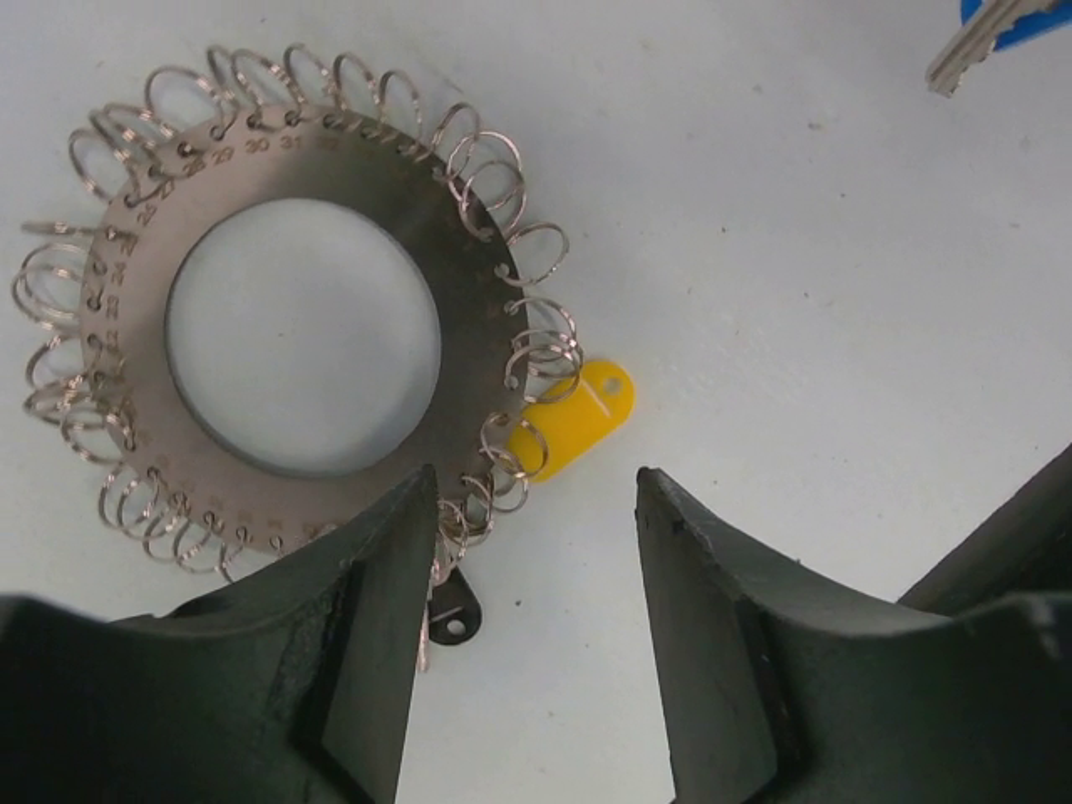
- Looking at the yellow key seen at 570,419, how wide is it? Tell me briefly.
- Probably around 0.023 meters.
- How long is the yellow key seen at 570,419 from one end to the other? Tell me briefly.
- I'd say 0.044 meters.
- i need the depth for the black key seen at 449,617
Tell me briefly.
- Roughly 0.222 meters.
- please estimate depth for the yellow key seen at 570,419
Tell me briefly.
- 0.207 meters or so.
